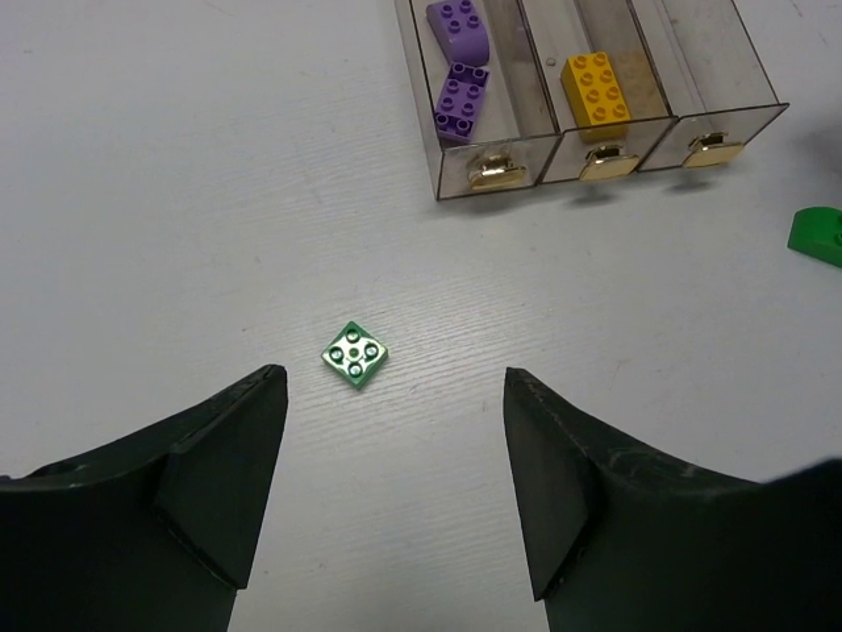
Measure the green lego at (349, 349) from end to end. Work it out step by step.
Physical span ≈ 3.4 cm
Edges: (335, 337), (375, 372)
Span in the image = √((375 − 335)² + (372 − 337)²) = 53 px
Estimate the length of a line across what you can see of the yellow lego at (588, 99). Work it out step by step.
Physical span ≈ 3.6 cm
Edges: (571, 106), (618, 89)
Span in the image = √((618 − 571)² + (106 − 89)²) = 50 px
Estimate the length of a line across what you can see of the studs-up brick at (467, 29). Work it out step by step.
Physical span ≈ 3.6 cm
Edges: (440, 43), (482, 22)
Span in the image = √((482 − 440)² + (43 − 22)²) = 47 px
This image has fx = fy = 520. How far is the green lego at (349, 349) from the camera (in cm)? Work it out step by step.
Depth = focal length × physical span / span in the image = 520 × 3.4 / 53 = 33.4 cm
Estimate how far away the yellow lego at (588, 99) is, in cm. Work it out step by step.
Depth = focal length × physical span / span in the image = 520 × 3.6 / 50 = 37.4 cm
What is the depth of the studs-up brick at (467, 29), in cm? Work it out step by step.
Depth = focal length × physical span / span in the image = 520 × 3.6 / 47 = 39.8 cm
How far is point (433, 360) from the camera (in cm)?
35.4
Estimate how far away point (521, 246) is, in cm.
38.0
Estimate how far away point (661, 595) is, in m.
0.061
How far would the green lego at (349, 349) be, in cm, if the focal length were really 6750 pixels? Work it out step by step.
Depth = focal length × physical span / span in the image = 6750 × 3.4 / 53 = 433.0 cm
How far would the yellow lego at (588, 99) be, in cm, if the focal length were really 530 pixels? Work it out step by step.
Depth = focal length × physical span / span in the image = 530 × 3.6 / 50 = 38.2 cm
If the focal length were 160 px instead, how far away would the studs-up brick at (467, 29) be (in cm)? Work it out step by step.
Depth = focal length × physical span / span in the image = 160 × 3.6 / 47 = 12.3 cm
